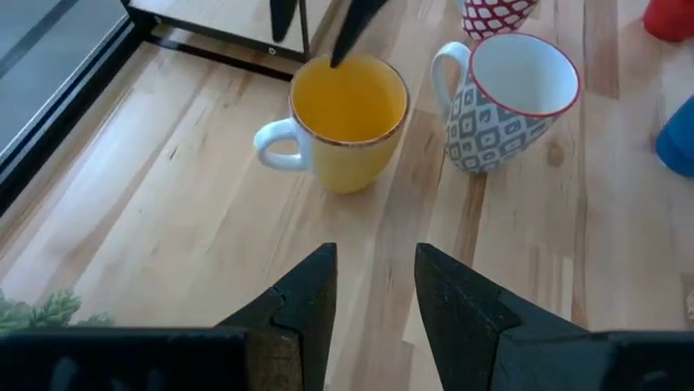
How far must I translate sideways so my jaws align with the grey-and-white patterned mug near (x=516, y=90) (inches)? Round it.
right 5 in
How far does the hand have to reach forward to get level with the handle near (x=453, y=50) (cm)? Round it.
21 cm
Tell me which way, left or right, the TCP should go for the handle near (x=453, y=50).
right
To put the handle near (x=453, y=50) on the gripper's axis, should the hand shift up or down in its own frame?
up
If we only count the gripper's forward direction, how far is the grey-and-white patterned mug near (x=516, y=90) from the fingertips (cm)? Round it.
22 cm
